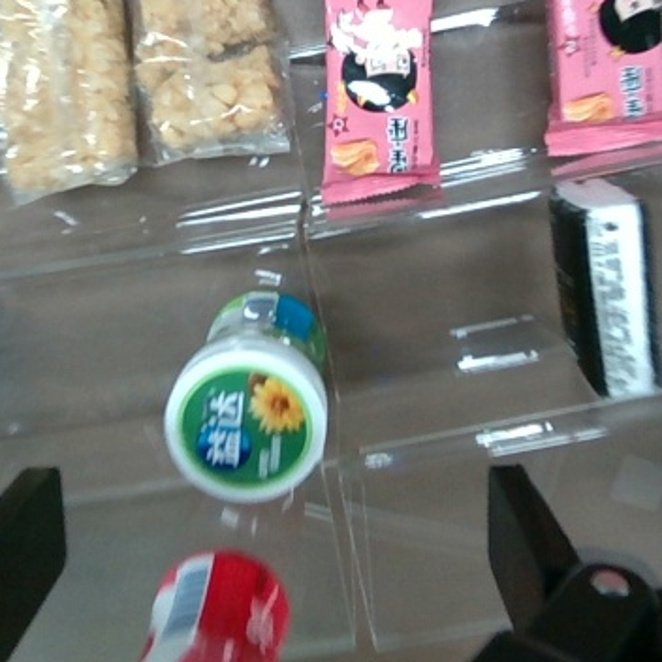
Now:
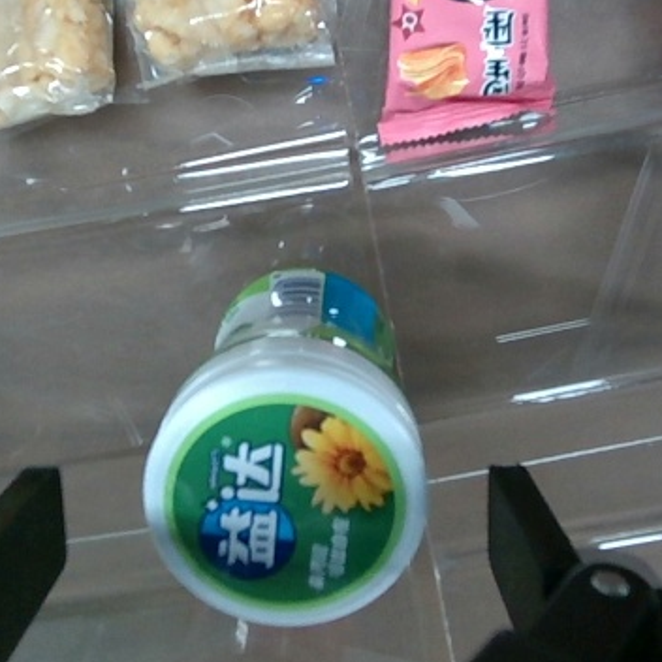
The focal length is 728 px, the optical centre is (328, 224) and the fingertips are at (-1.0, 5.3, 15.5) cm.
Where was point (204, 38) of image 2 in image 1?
[199, 132]
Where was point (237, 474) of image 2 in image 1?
[218, 411]
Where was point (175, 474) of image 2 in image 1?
[183, 412]
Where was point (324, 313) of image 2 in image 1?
[276, 321]
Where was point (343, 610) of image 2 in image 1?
[278, 489]
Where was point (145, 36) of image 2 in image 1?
[160, 130]
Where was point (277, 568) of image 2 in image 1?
[240, 465]
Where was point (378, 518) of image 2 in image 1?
[297, 435]
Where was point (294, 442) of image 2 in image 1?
[249, 392]
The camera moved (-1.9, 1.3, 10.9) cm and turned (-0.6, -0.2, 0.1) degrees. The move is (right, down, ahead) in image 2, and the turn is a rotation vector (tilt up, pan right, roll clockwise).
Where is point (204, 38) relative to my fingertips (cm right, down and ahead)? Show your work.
In image 1: (199, 132)
Lens distortion: small
Without the rotation = (199, 132) rotated by (0.6, 0.2, -0.1) degrees = (201, 125)
Shift in y = 125 - 38 = 87 px
Pixels from centre = 125 - 224 = -99 px
Depth = (focal length * move down - pixels from centre * move ahead) / shift = (728 * 1.3 - (-99) * 10.9) / 87 = (946.4 - (-1079.1)) / 87 = 2025.5 / 87 = 23.3 cm
Right of the camera = (x - centre x) * depth / focal length = (204 - 328) * 23.3 / 728 = -4.0 cm
Down from the camera = (y - centre y) * depth / focal length = (38 - 224) * 23.3 / 728 = -6.0 cm
From the fingertips = (right, down, depth) - fingertips = (-4.0, -6.0, 23.3) - (-1.0, 5.3, 15.5) = (-3.0, -11.3, 7.8) cm
Between the fingers? no
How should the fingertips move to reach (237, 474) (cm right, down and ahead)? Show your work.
In image 1: (218, 411)
Lens distortion: small
Without the rotation = (218, 411) rotated by (0.6, 0.2, -0.1) degrees = (221, 403)
Shift in y = 403 - 474 = -71 px
Pixels from centre = 403 - 224 = 179 px
Depth = (focal length * move down - pixels from centre * move ahead) / shift = (728 * 1.3 - 179 * 10.9) / (-71) = (946.4 - 1951.1) / (-71) = -1004.7 / (-71) = 14.2 cm
Right of the camera = (x - centre x) * depth / focal length = (237 - 328) * 14.2 / 728 = -1.8 cm
Down from the camera = (y - centre y) * depth / focal length = (474 - 224) * 14.2 / 728 = 4.9 cm
From the fingertips = (right, down, depth) - fingertips = (-1.8, 4.9, 14.2) - (-1.0, 5.3, 15.5) = (-0.8, -0.4, -1.3) cm
Between the fingers? yes
